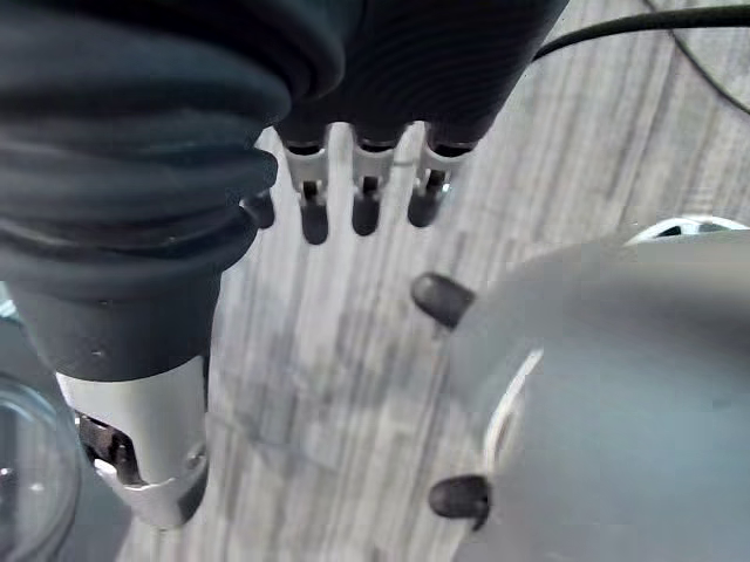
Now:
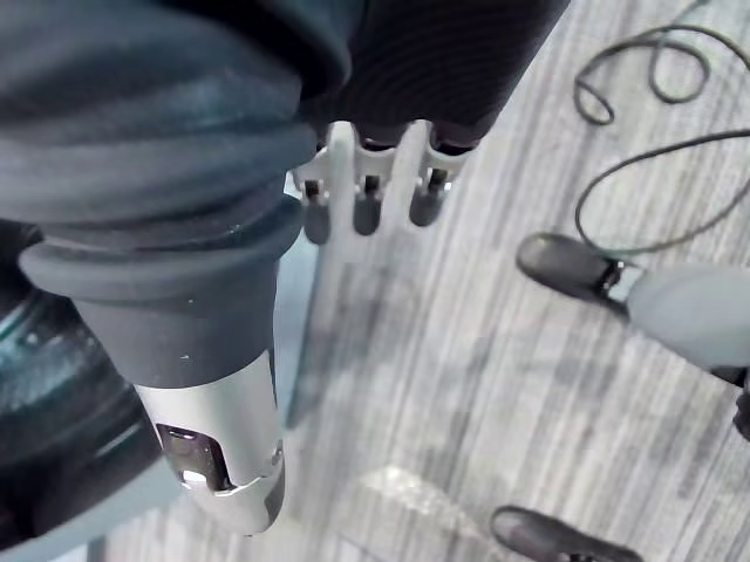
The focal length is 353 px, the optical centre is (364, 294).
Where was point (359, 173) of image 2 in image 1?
on the gripper
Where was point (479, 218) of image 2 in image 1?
hidden
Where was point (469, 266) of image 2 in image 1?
hidden
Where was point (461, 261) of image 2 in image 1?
hidden
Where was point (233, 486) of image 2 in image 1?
on the gripper
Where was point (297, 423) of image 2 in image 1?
hidden
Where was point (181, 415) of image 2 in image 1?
on the gripper
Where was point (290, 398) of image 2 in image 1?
hidden
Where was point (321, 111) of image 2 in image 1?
on the gripper
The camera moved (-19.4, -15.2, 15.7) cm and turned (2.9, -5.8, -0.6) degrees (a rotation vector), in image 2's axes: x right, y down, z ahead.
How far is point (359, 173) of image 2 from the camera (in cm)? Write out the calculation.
Match in image 1: it moves with the camera, so can't triangulate
Depth by eye ≈ 14.5 cm
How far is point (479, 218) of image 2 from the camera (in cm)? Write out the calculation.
Match in image 1: hidden, so can't triangulate
Depth by eye ≈ 54.5 cm
